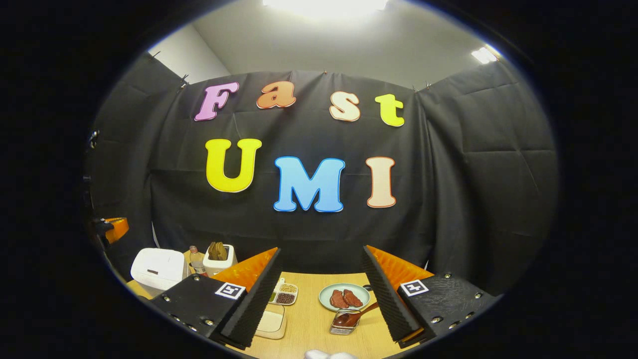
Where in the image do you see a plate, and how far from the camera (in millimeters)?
[325,298], 464 millimeters

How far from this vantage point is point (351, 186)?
2.637 feet

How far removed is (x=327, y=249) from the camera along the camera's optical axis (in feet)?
2.51

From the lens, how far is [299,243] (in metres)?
0.75

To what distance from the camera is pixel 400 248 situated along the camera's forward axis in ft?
2.54

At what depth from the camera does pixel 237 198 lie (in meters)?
0.73

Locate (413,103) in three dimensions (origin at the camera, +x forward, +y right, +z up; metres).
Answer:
(0.908, 0.705, 0.666)

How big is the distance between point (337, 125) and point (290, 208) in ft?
1.82

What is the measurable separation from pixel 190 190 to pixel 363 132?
3.463 feet

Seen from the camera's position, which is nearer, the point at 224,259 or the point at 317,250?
the point at 224,259

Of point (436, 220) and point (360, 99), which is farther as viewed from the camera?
point (360, 99)

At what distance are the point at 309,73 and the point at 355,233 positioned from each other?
3.873 ft

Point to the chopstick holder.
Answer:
(343, 323)

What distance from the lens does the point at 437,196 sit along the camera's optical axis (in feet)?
2.42

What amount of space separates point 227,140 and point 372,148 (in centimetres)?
79.6

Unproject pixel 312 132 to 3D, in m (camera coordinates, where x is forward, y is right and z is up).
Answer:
(0.802, -0.039, 0.297)

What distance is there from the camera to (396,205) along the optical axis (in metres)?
0.81

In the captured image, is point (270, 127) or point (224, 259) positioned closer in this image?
point (224, 259)

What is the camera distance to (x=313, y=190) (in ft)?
2.56
